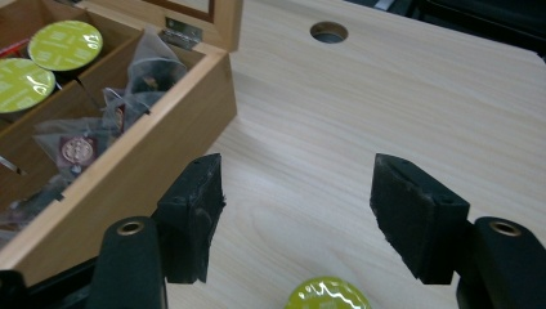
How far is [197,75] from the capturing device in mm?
206

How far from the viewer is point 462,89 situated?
0.306 metres

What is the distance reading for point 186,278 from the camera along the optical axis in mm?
71

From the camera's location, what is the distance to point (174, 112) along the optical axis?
0.630 feet

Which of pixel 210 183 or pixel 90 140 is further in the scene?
pixel 90 140

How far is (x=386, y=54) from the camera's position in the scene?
1.112ft

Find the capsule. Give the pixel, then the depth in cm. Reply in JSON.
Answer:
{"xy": [329, 296], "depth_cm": 15.8}

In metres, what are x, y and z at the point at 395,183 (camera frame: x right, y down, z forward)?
(0.036, 0.009, 0.082)

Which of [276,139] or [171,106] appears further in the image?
[276,139]

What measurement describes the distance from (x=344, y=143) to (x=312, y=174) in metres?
0.047

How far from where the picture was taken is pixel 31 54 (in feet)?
0.719

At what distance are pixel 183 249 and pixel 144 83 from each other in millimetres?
180

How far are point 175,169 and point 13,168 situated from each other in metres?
0.104

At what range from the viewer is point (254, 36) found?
0.357m

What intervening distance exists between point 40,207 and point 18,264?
0.067m

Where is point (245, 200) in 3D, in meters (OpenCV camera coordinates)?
(-0.022, 0.038, 0.232)

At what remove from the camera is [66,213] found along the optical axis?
0.146m

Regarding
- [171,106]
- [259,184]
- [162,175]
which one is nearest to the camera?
[171,106]
